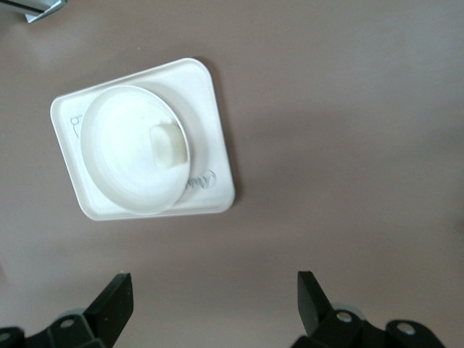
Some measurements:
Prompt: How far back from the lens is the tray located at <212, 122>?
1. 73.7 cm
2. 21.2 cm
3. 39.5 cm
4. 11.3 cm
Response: 3

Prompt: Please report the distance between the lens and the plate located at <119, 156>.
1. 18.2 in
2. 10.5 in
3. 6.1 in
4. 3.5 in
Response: 1

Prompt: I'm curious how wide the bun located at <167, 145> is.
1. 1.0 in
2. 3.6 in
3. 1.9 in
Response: 3

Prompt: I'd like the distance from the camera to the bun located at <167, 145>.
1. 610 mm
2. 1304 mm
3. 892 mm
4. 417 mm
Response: 4

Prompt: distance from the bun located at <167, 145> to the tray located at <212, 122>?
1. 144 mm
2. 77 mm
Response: 2

